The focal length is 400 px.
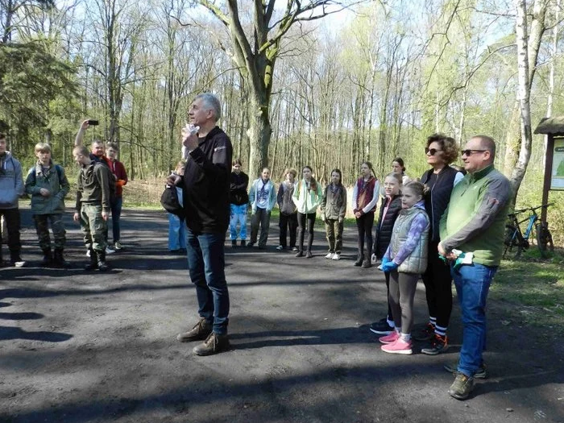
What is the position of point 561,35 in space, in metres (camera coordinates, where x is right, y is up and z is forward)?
(14.05, 8.87, 19.84)

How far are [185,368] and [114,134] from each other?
25793 millimetres

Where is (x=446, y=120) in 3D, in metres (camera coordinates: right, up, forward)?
(9.62, 5.30, 23.08)

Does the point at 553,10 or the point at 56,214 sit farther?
the point at 553,10

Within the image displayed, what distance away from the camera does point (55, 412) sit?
279 centimetres

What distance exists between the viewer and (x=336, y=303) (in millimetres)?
5446

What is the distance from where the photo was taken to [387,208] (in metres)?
5.68

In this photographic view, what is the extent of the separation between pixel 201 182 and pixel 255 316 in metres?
2.01

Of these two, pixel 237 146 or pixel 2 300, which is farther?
pixel 237 146

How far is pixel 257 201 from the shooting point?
31.8 feet

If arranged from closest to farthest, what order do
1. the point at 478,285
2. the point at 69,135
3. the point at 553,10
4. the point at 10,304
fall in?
1. the point at 478,285
2. the point at 10,304
3. the point at 553,10
4. the point at 69,135

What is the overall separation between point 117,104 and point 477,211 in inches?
1081

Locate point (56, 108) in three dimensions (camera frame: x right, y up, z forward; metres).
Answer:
(-10.68, 4.89, 19.49)

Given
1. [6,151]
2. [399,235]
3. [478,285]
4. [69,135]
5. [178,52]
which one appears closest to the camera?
[478,285]

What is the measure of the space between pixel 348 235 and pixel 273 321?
7.81m

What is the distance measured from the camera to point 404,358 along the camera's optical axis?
373 cm

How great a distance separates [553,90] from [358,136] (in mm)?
14742

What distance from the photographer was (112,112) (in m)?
25.5

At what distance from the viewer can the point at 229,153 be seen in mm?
3695

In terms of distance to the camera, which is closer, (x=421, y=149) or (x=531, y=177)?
(x=531, y=177)

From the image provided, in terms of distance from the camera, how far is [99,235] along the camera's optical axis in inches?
264

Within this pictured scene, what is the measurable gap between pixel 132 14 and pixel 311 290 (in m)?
27.8

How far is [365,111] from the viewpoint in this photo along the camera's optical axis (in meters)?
32.9
